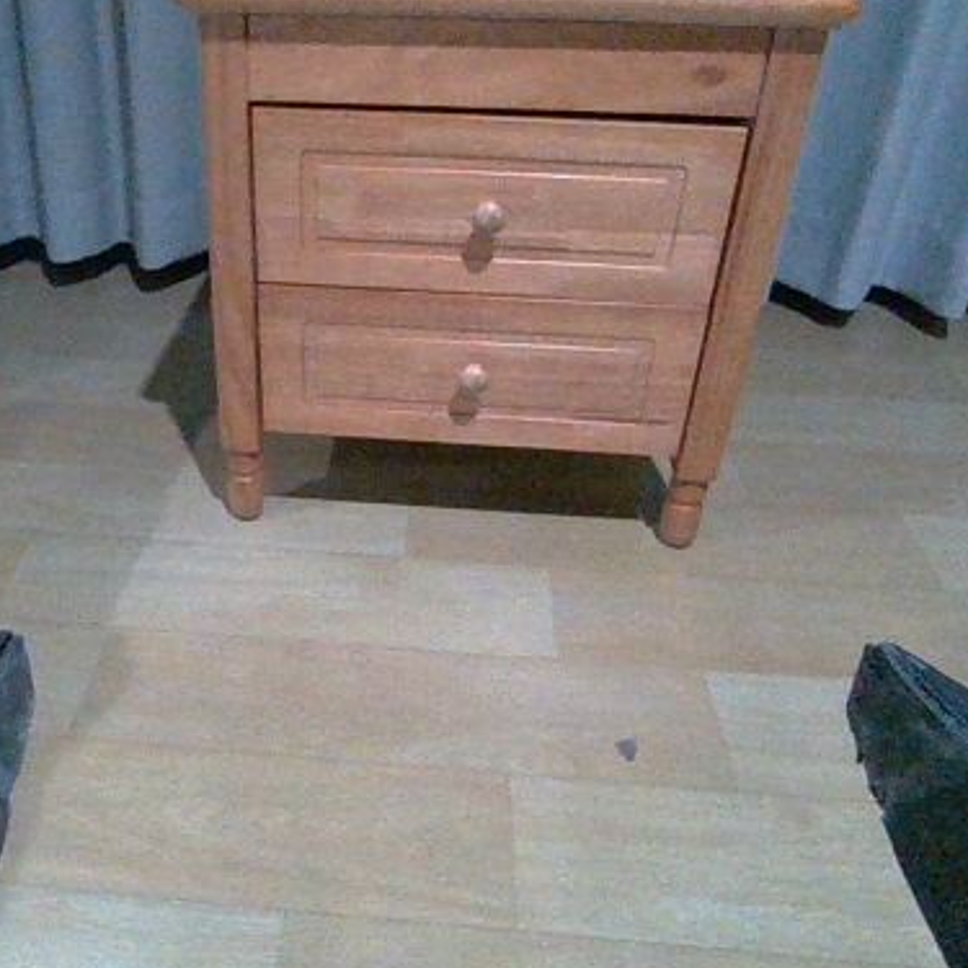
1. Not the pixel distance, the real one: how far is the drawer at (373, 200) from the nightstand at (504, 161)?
0.100m
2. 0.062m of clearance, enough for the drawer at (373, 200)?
nope
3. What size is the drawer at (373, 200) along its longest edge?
0.349m
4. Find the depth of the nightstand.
0.749m
